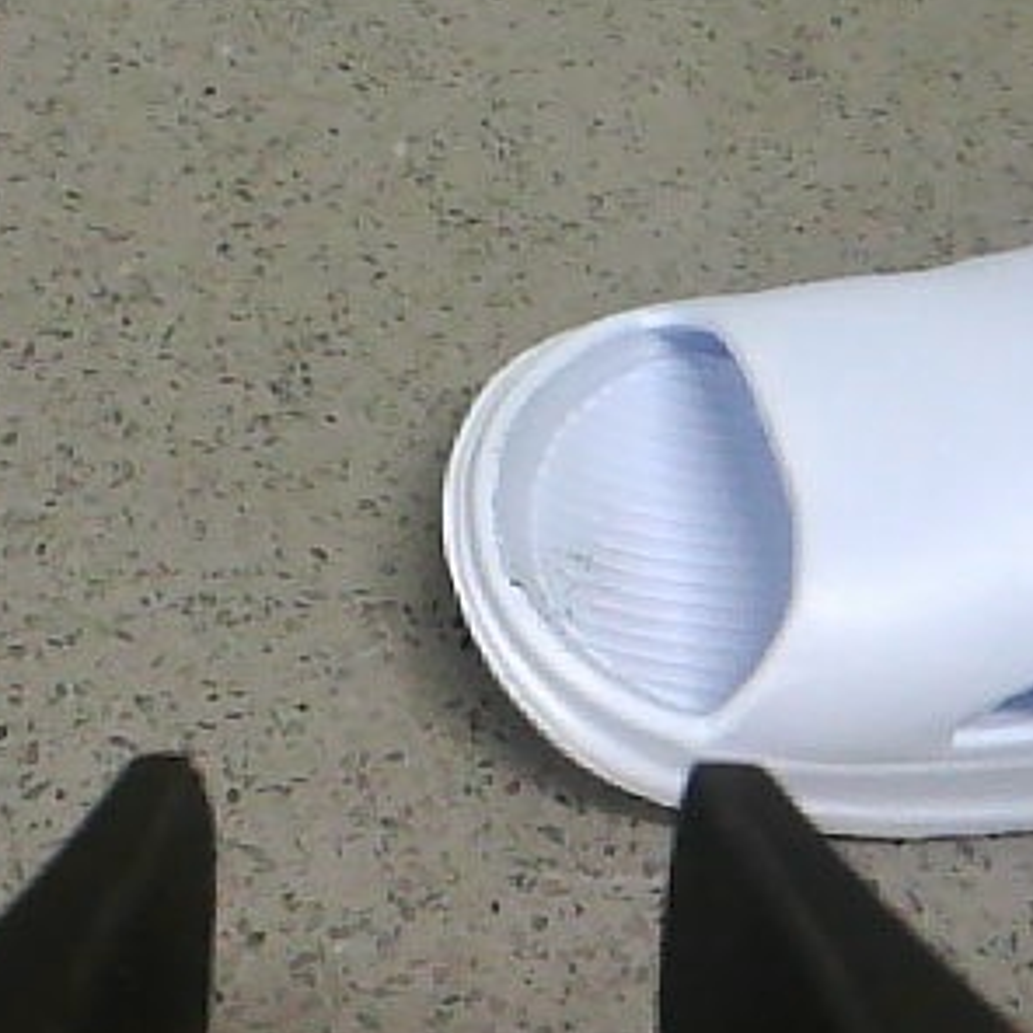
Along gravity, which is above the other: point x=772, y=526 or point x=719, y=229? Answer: point x=772, y=526
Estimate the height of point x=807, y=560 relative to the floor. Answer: 1.7 inches
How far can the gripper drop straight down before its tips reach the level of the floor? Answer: 5.3 inches
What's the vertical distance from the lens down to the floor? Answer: 9.7 inches
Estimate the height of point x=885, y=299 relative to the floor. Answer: 1.8 inches
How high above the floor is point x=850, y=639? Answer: 1.5 inches
